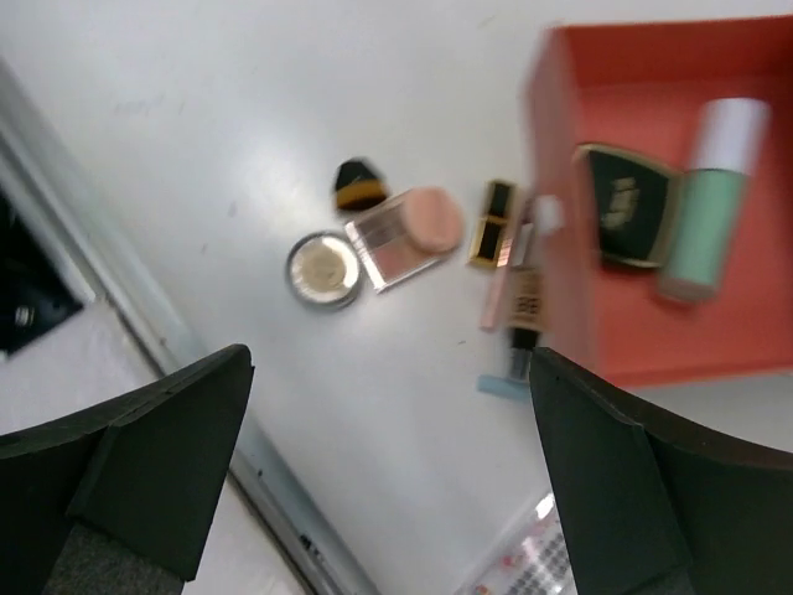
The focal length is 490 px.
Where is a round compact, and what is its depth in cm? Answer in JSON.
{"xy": [325, 270], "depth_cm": 38.8}
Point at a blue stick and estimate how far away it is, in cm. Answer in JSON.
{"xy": [502, 382], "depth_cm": 40.4}
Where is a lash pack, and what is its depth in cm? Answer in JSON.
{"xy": [535, 555], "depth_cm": 39.4}
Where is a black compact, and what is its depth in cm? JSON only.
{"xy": [632, 205], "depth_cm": 27.2}
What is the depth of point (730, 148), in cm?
26.5
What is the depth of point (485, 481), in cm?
39.9
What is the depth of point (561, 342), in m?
0.262
